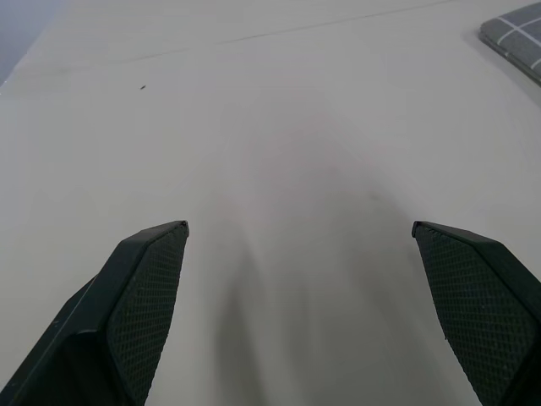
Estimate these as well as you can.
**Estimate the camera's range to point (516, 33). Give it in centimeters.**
about 22.1 centimeters

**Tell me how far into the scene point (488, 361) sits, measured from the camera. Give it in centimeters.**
about 6.6 centimeters

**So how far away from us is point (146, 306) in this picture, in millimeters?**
about 69 millimeters

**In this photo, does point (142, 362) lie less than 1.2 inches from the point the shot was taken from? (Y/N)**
N

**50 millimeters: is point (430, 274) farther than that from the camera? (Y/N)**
Y

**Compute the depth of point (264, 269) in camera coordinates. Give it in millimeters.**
about 138 millimeters

